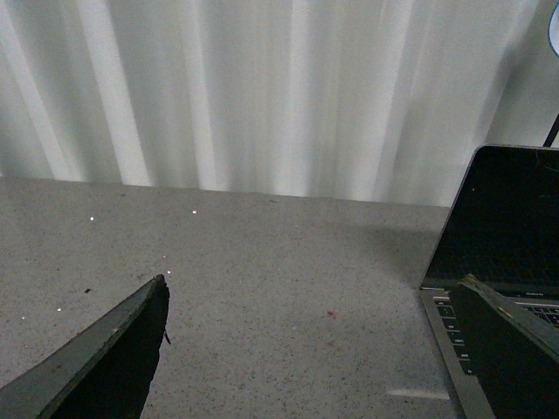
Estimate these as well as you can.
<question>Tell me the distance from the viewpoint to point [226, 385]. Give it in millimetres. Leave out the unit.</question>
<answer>331</answer>
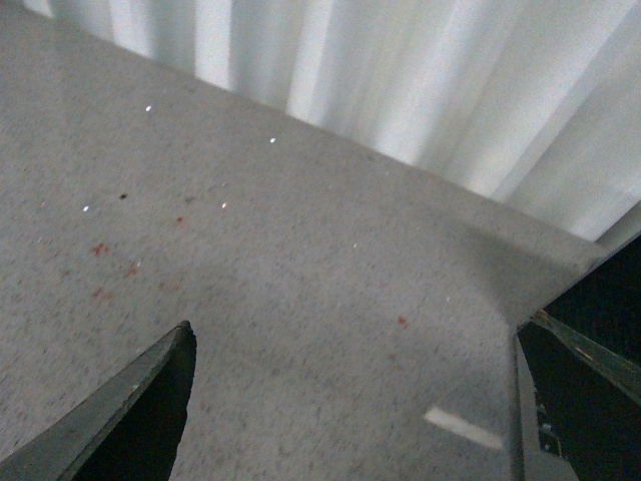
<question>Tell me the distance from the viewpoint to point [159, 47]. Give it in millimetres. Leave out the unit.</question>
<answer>623</answer>
